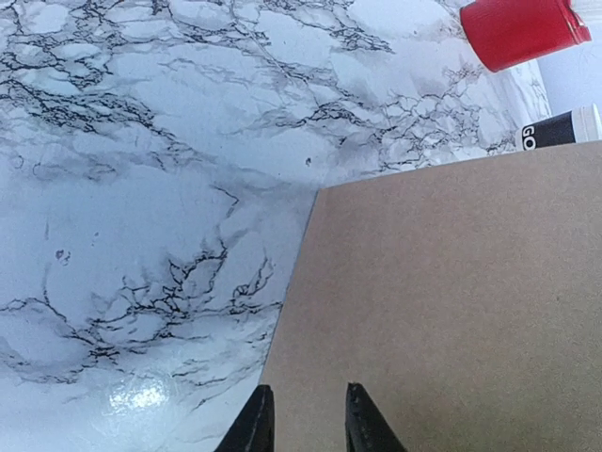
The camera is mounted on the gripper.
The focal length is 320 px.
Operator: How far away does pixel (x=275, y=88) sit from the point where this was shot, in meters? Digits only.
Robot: 0.178
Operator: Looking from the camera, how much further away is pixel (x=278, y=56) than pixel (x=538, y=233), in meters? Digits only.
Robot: 0.100
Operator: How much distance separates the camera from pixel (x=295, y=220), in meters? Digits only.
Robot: 0.182
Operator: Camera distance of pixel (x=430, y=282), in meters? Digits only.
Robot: 0.107
